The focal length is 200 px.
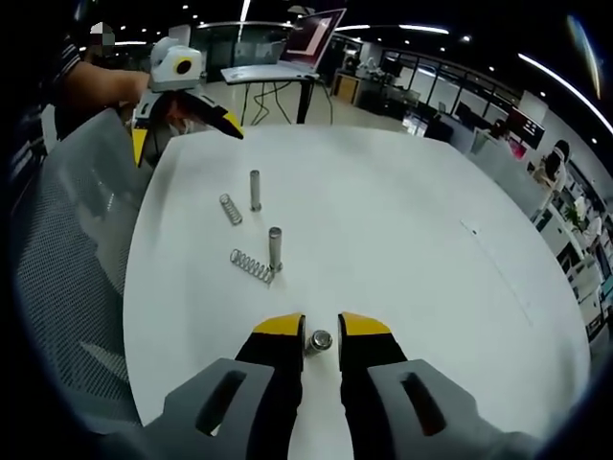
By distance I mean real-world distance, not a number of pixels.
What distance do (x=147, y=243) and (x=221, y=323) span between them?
15.3 cm

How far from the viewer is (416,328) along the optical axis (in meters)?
0.188

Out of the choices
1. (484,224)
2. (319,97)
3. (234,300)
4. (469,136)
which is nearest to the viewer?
(234,300)

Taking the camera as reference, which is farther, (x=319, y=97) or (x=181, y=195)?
(x=319, y=97)

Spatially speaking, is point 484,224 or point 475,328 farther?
point 484,224

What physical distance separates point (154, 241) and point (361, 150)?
48.4 cm

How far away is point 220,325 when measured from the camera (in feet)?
0.528

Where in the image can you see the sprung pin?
[319, 341]

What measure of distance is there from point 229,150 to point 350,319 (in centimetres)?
40.8

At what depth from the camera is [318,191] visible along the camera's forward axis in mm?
329

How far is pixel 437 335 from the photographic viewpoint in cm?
18.2

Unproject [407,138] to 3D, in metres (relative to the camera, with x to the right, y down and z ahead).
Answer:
(0.369, -0.355, 0.689)

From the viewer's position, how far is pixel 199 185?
0.961 feet

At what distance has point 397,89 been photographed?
398.3cm

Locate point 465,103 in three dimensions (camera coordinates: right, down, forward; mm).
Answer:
(3772, -3108, 3297)

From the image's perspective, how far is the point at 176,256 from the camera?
0.654ft

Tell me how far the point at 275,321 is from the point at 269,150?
1.252 feet

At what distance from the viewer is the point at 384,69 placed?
3.709 meters
